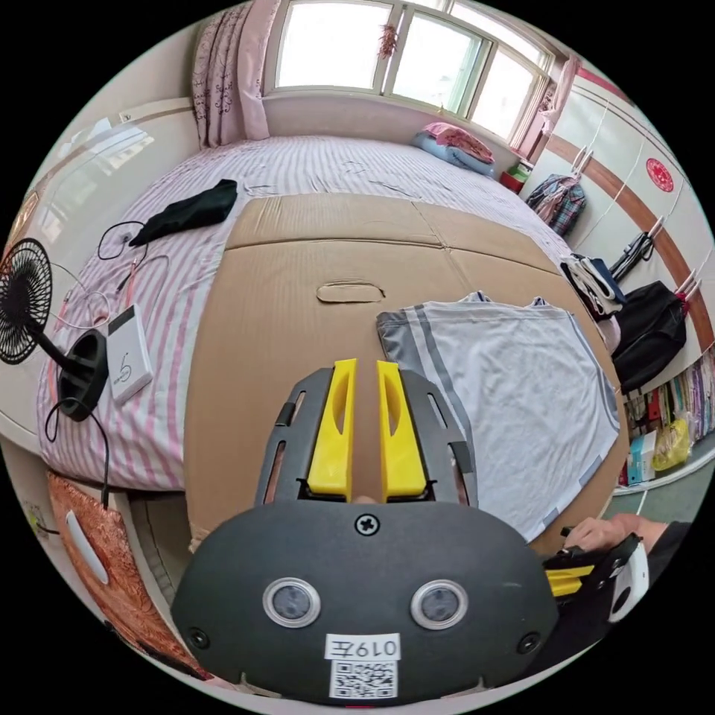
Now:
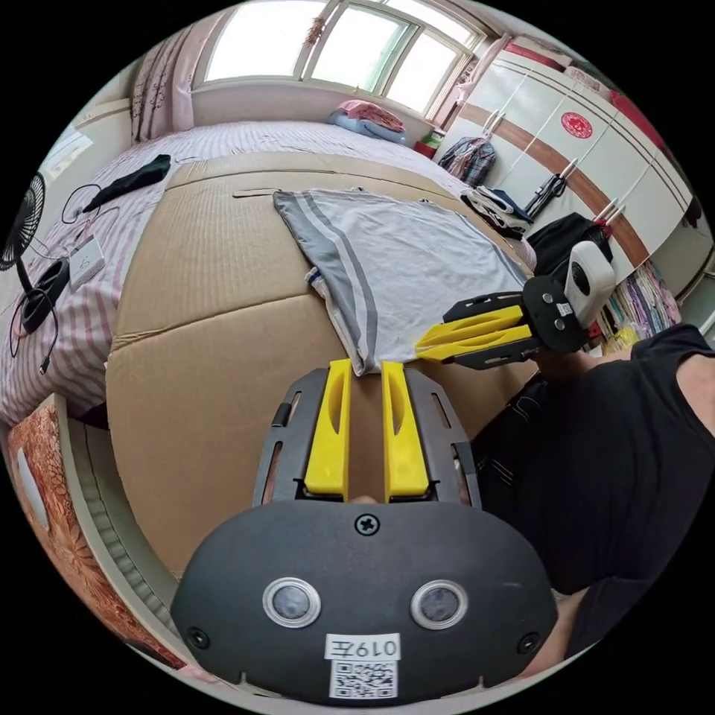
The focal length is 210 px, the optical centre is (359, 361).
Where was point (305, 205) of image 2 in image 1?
[420, 343]
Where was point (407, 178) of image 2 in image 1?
[514, 246]
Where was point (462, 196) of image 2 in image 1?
[563, 264]
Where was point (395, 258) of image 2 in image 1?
[511, 446]
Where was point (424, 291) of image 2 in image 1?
[525, 490]
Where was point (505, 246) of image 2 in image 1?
[602, 349]
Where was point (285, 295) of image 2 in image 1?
hidden
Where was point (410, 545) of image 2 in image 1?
on the gripper
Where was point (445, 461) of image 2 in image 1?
on the gripper
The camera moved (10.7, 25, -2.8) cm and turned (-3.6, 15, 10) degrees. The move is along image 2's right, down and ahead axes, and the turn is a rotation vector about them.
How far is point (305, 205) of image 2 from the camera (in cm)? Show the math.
In image 1: (420, 343)
Lens distortion: too large to triangulate
Estimated depth ≈ 33.3 cm
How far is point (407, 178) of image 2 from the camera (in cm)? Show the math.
In image 1: (514, 246)
Lens distortion: too large to triangulate
Estimated depth ≈ 67.7 cm
